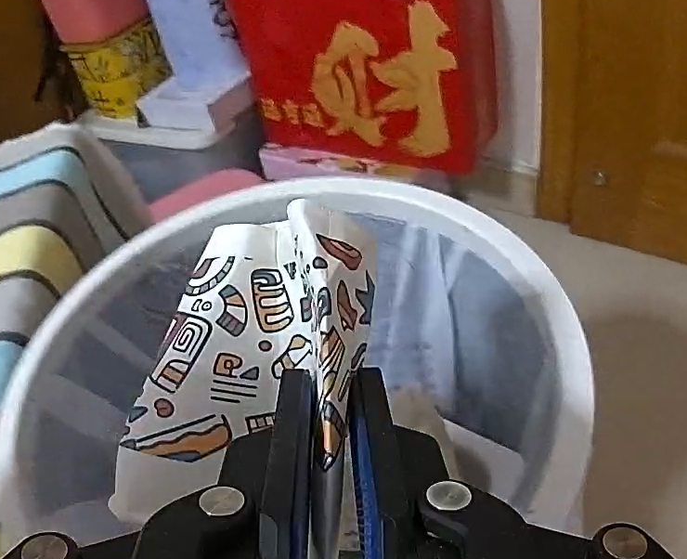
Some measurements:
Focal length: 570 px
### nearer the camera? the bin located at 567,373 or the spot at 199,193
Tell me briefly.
Should be the bin located at 567,373.

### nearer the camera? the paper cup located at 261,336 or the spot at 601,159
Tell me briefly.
Should be the paper cup located at 261,336.

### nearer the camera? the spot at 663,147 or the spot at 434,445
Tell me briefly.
Should be the spot at 434,445.

